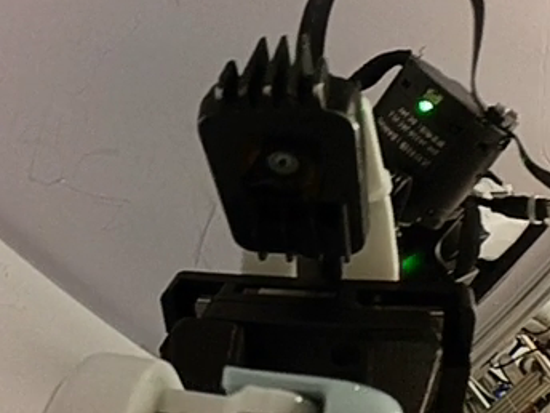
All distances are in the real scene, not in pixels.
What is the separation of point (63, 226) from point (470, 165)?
1.971 ft

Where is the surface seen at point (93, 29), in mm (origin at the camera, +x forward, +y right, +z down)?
(609, -220, -212)

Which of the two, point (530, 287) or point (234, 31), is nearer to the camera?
point (234, 31)

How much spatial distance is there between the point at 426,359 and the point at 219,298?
0.216 ft

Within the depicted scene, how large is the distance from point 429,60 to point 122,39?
0.373 meters

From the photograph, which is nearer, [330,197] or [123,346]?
[330,197]

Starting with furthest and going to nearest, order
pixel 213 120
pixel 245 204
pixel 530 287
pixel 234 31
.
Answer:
1. pixel 530 287
2. pixel 234 31
3. pixel 245 204
4. pixel 213 120

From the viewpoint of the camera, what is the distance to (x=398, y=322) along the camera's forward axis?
15.1cm

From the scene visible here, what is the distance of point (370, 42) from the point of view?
61.6 centimetres

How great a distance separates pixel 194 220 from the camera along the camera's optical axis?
0.692 meters

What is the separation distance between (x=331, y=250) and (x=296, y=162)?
0.122ft

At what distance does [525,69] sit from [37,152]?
63.7 cm

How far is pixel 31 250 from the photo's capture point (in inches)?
27.03

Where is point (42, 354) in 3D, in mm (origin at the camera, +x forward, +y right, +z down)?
(567, -262, 172)

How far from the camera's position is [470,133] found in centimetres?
20.4

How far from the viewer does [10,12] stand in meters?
0.596

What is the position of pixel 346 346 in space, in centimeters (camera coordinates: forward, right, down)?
(15.2, 2.0, 4.0)

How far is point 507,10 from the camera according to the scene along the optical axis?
23.83 inches

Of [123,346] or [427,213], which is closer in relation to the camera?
[427,213]

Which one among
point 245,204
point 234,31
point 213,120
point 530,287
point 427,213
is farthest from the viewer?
point 530,287

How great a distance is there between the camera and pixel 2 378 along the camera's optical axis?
496mm

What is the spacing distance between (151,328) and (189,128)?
0.947ft

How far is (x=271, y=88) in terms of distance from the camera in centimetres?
11.5
